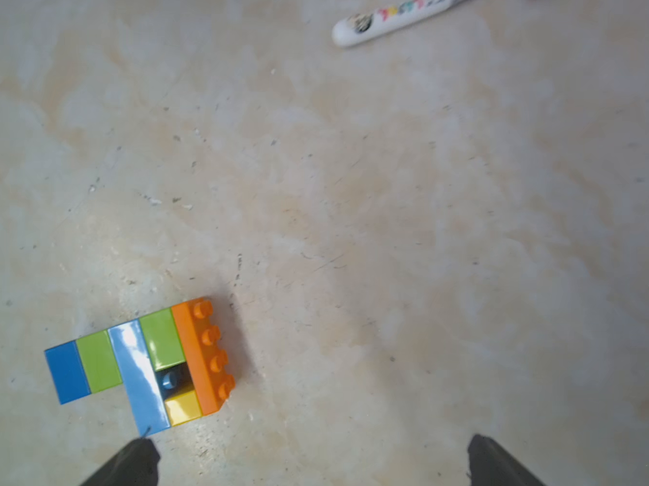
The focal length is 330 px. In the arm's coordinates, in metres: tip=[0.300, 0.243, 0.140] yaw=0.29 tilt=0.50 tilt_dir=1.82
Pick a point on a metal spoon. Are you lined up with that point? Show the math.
Metal spoon: pixel (433, 7)
Where the gripper would land: (310, 346)
Error right in the image ~ 0.079 m
Error up in the image ~ 0.210 m
Image right, in the arm's axes = (cos(yaw), sin(yaw)) = (cos(0.29), sin(0.29)) = (0.958, 0.286)
Image up, in the arm's axes = (-sin(yaw), cos(yaw)) = (-0.286, 0.958)
Move = error right * image right + error up * image up = 0.079 * (0.958, 0.286) + 0.210 * (-0.286, 0.958) = (0.016, 0.224) m
Target = tip + move = (0.300, 0.243) + (0.016, 0.224) = (0.316, 0.467) m
Length of the move = sqrt(0.016**2 + 0.224**2) = 0.225 m
Lined up (within 0.02 m)? 0.225 >= 0.02, so no
